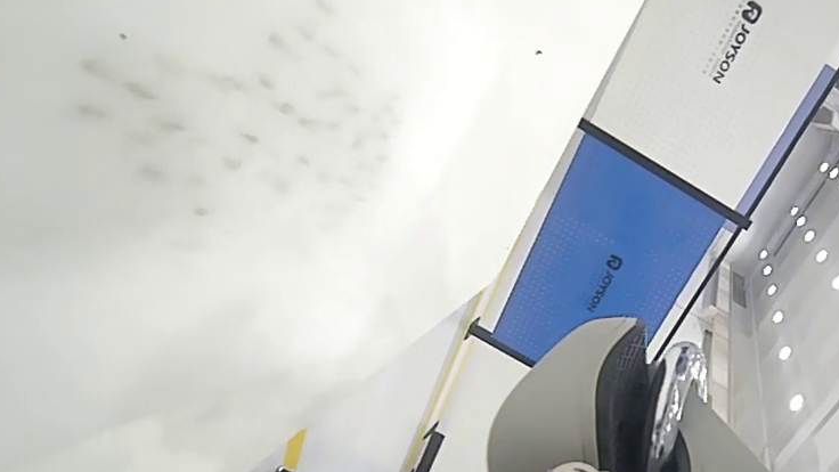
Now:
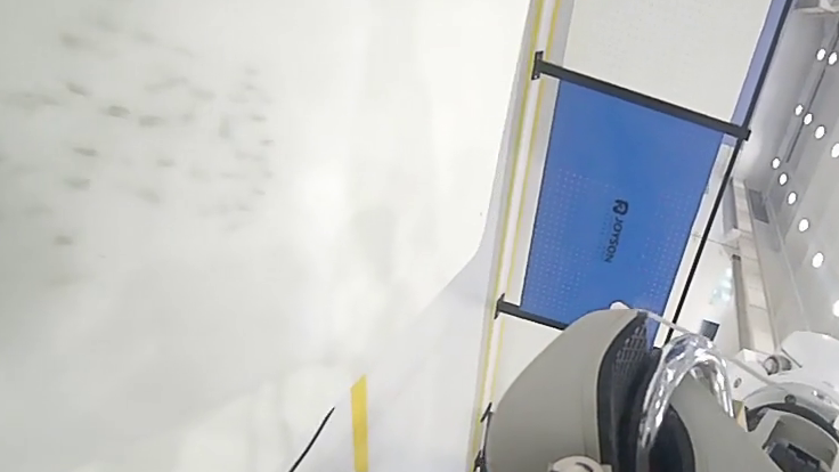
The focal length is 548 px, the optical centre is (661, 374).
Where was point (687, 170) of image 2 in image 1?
[684, 243]
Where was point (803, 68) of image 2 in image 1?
[805, 176]
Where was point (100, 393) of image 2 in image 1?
[170, 357]
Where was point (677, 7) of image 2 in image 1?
[709, 96]
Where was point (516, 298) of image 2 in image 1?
[491, 324]
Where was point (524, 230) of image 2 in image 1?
[516, 262]
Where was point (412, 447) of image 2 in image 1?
[347, 450]
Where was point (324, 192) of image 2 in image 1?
[405, 208]
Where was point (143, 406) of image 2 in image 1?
[196, 375]
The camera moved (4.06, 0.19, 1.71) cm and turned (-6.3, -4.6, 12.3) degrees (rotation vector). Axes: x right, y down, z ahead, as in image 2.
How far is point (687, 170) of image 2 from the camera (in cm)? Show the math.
Match in image 1: (684, 243)
Lens distortion: small
Without the rotation = (684, 243) rotated by (6.3, 4.6, -12.3) degrees = (693, 170)
Shift in x = 693 - 687 = 6 px, too small to triangulate
Estimated depth: about 308.8 cm
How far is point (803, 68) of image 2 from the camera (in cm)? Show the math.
Match in image 1: (805, 176)
Lens distortion: small
Without the rotation = (805, 176) rotated by (6.3, 4.6, -12.3) degrees = (805, 66)
Shift in x = 805 - 803 = 2 px, too small to triangulate
Estimated depth: about 983.0 cm
